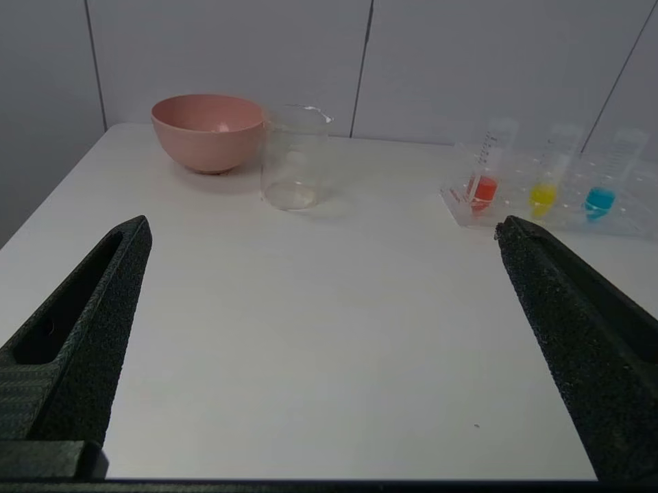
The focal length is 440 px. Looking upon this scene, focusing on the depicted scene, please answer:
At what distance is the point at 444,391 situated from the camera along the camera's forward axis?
345 millimetres

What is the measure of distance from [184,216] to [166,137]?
0.108 m

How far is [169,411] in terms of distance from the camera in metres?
0.298

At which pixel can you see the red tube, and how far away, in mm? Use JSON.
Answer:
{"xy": [485, 179], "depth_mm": 527}

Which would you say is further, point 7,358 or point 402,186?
point 402,186

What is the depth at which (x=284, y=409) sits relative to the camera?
31.3 centimetres

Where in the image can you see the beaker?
[295,157]

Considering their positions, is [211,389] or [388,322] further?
[388,322]

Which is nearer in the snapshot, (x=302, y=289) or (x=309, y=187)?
(x=302, y=289)

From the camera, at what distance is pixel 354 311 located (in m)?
0.401

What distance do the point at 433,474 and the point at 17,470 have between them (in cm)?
28.5

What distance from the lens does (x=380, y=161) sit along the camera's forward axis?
65.2 cm

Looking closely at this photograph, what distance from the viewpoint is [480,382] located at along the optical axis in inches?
14.07

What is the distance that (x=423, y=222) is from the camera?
0.534m

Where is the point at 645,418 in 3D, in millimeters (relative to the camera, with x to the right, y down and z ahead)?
(49, 27, 74)

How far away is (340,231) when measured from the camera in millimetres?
501

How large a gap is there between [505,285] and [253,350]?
0.264 meters

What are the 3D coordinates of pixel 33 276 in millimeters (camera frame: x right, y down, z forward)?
(-274, 28, 385)

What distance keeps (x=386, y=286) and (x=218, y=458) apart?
0.223 meters
